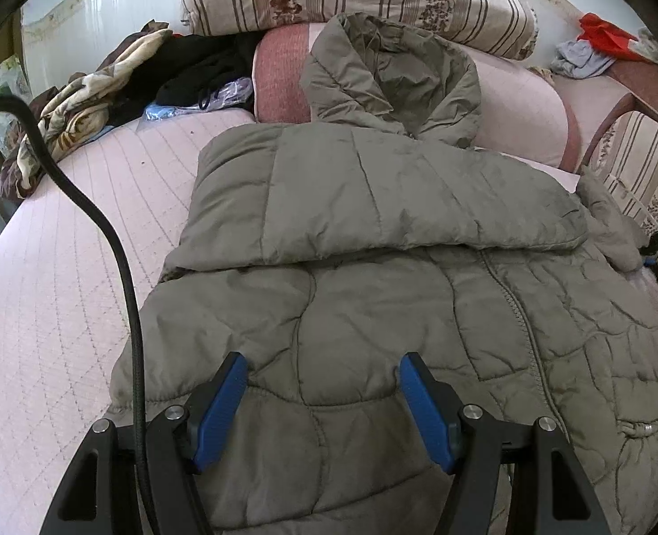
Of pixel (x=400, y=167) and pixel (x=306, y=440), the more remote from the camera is pixel (x=400, y=167).
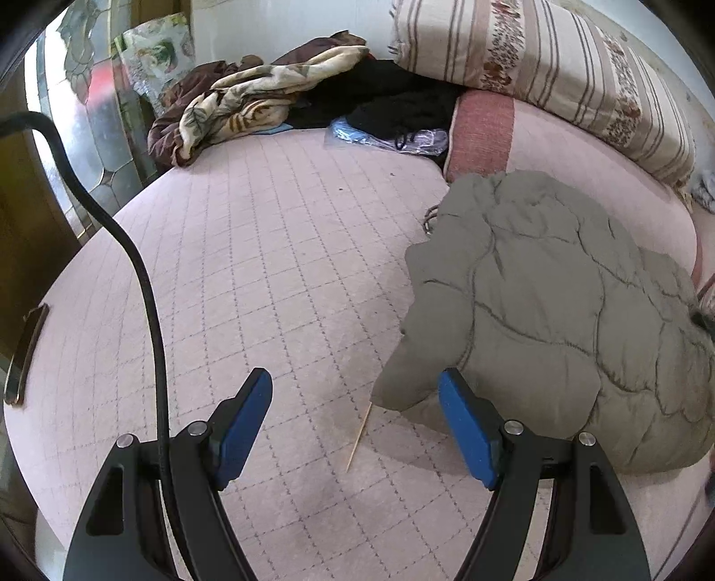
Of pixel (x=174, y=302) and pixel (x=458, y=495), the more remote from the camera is pixel (x=174, y=302).
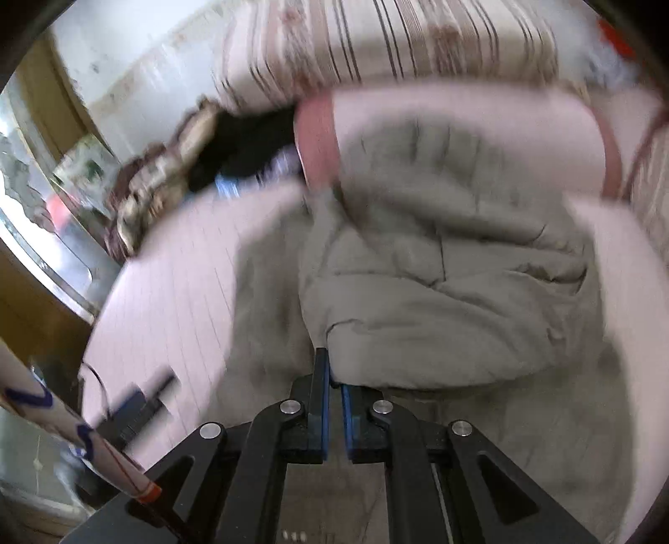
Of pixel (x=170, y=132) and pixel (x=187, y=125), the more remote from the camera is pixel (x=170, y=132).
